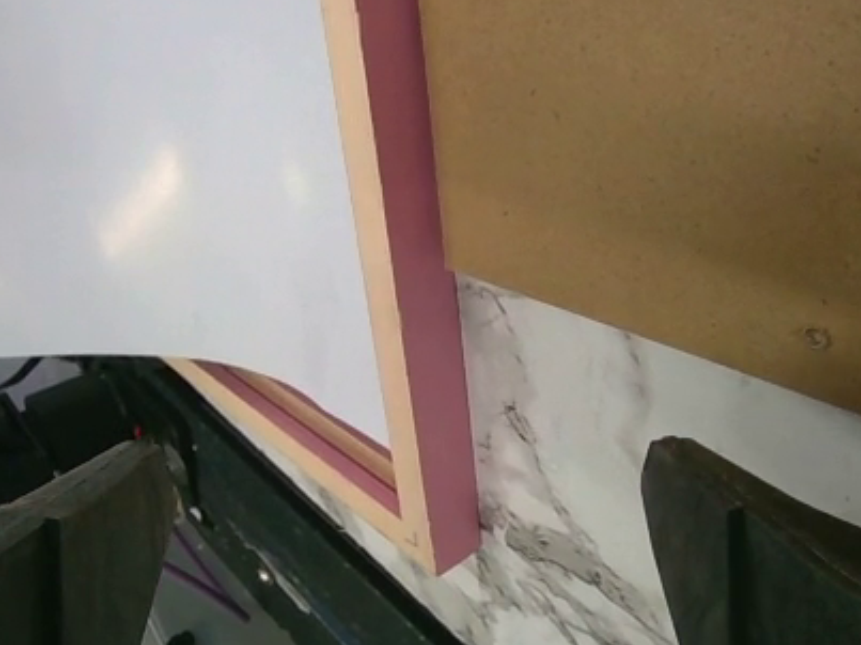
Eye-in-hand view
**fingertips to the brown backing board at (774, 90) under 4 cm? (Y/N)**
N

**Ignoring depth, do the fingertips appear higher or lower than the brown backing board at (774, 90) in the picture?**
lower

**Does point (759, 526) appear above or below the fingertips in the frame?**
below

